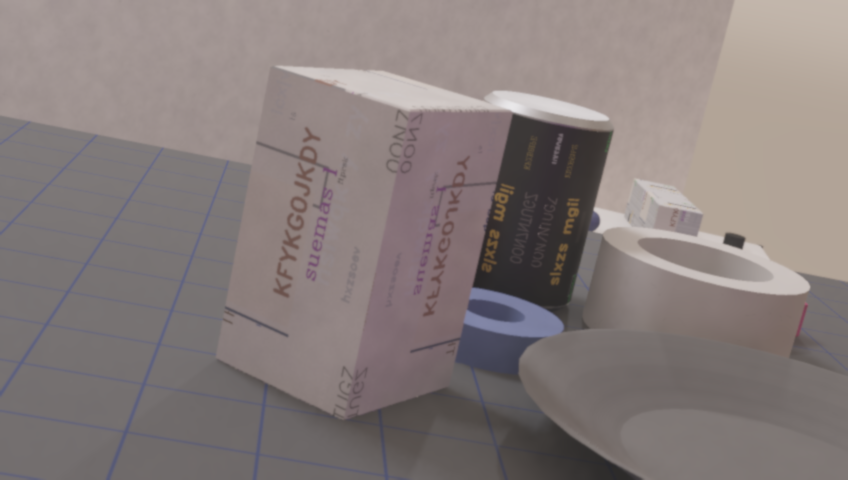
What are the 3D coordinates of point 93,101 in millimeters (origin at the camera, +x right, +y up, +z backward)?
(-1065, 446, -4208)

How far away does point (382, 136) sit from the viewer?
1.603 feet

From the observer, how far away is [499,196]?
703 millimetres

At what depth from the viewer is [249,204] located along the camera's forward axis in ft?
1.731

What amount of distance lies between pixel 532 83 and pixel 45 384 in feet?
16.462

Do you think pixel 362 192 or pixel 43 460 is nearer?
pixel 43 460

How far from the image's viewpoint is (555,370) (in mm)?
568

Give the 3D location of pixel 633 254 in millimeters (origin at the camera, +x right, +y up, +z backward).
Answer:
(111, -8, -690)

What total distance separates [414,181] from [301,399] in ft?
0.327

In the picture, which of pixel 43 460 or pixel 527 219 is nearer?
pixel 43 460

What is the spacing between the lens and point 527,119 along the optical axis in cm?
69.1

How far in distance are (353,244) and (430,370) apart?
8.2 cm

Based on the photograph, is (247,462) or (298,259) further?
(298,259)

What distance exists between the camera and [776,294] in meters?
0.672

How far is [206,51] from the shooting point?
4.409m

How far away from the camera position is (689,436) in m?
0.567

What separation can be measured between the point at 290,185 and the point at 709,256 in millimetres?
327
